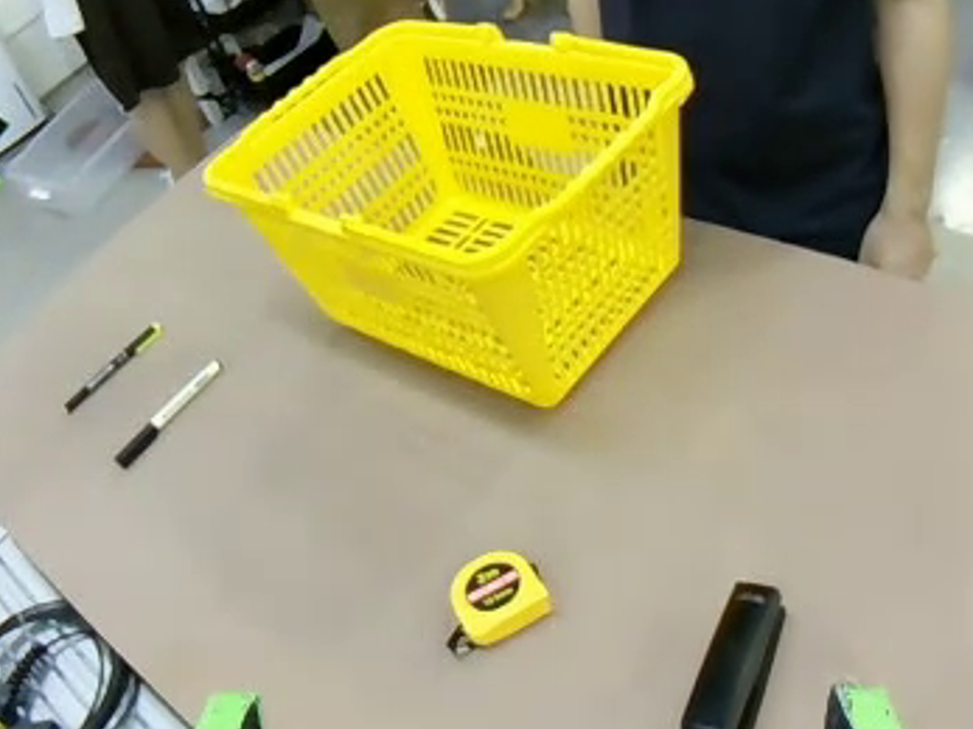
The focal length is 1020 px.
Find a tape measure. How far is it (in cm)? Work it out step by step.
Location: (500, 595)
Edges: (455, 617), (541, 574)
Apparent span = sqrt((541 - 455)^2 + (617 - 574)^2) = 96 px
Physical span: about 6.3 cm
Depth = focal length * physical span / apparent span = 1020 * 6.3 / 96 = 66.9 cm
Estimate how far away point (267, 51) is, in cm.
326.5
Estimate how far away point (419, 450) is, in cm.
80.3
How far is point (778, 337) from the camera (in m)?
0.78
